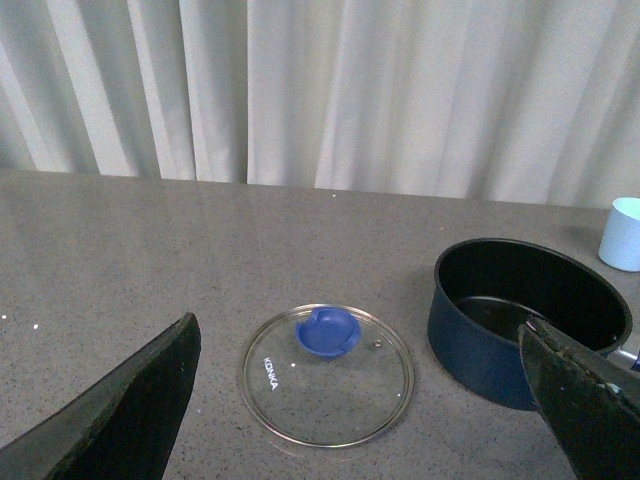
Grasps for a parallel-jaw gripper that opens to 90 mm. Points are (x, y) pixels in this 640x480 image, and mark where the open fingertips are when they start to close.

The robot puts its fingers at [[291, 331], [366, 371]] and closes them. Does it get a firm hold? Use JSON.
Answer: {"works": true}

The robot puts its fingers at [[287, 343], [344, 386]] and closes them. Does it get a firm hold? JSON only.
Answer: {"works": true}

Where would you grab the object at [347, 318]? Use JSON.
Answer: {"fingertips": [[284, 350], [369, 353]]}

